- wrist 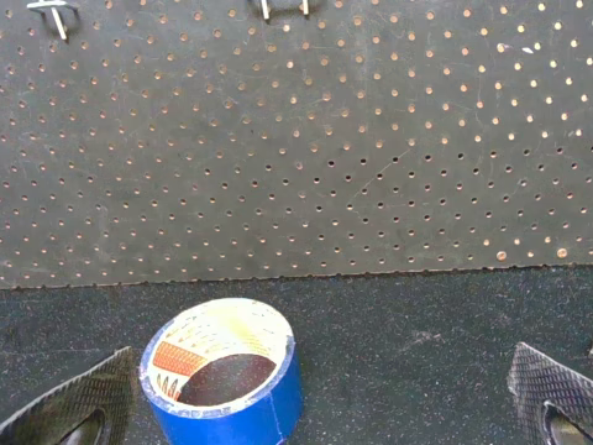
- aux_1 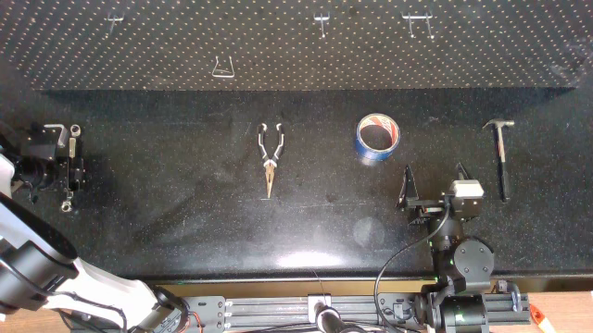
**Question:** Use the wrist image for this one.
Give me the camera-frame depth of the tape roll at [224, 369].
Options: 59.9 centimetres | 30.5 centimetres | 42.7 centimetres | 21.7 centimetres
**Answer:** 30.5 centimetres

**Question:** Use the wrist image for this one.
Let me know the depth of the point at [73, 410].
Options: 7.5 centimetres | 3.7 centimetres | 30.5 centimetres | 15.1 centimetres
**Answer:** 7.5 centimetres

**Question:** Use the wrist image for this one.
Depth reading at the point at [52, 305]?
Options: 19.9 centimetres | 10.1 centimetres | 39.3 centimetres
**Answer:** 39.3 centimetres

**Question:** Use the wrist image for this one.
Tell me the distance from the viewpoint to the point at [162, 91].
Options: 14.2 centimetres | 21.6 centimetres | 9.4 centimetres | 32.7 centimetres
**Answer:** 32.7 centimetres

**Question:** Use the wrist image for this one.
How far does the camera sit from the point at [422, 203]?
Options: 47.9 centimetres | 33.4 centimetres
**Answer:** 33.4 centimetres

